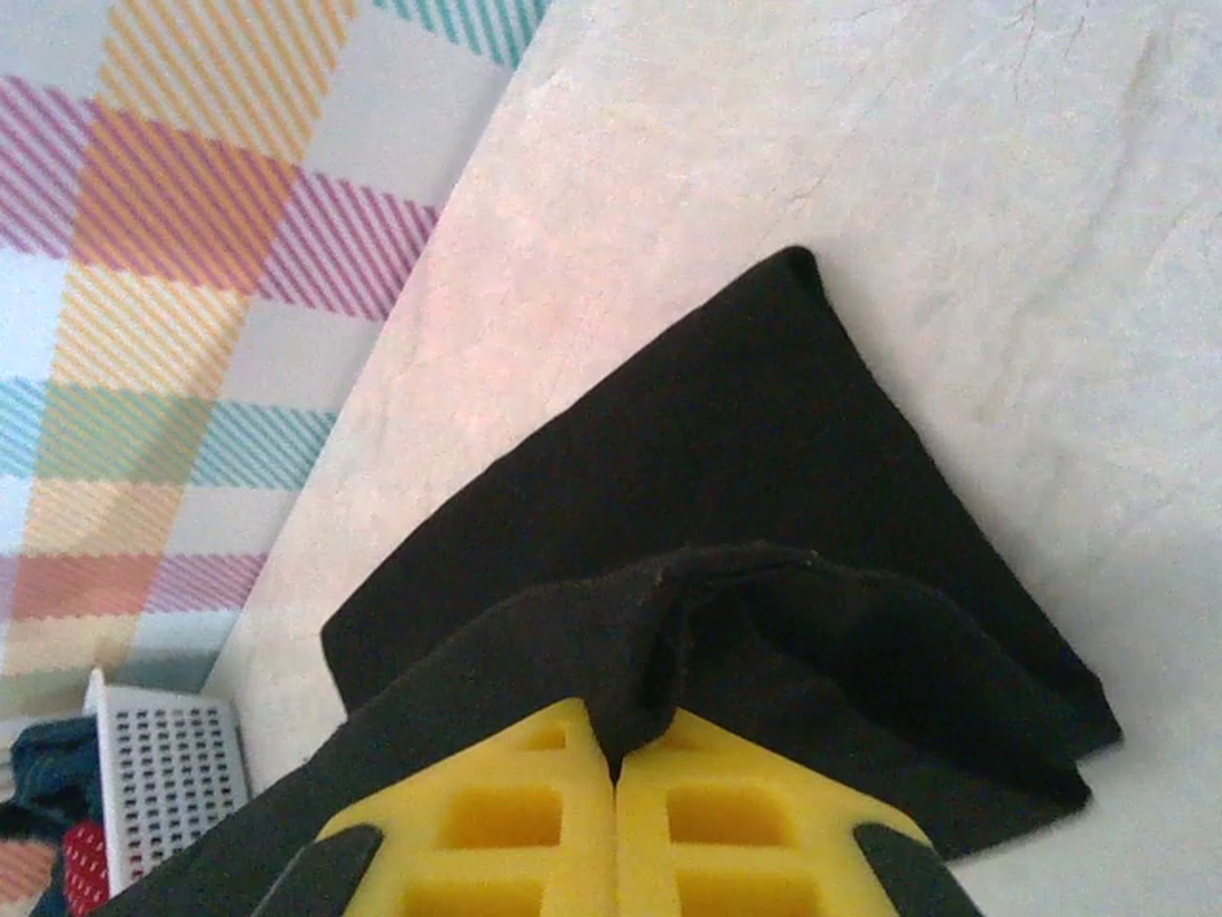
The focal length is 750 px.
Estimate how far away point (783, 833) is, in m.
0.07
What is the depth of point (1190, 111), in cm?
16.5
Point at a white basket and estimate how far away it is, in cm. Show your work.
Position in the image: (167, 746)
Opposite edges: (103, 782), (241, 763)
Apparent size = sqrt((241 - 103)**2 + (782 - 763)**2) = 139 px
True size ~ 10.2 cm
Distance = focal length * true size / apparent size = 750 * 10.2 / 139 = 55.0 cm
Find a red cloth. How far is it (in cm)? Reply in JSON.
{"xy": [86, 887], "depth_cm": 53.9}
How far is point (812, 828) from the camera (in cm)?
6.2
